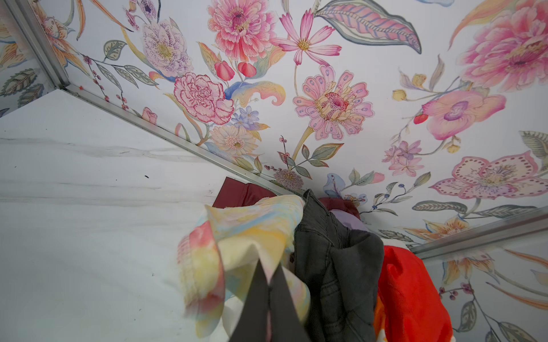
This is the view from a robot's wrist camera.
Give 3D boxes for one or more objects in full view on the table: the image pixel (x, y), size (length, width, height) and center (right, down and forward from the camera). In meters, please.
1. maroon cloth: [347, 206], [0.117, 0.030, 0.060], [0.192, 0.105, 0.587] m

